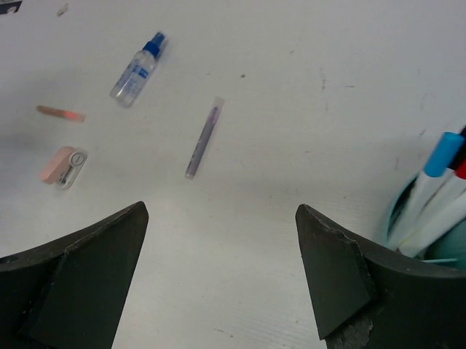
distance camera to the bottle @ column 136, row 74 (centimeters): 44.5
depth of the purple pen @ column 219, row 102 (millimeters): 401
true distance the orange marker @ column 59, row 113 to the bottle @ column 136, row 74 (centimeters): 17.2
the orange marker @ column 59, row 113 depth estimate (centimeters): 49.9
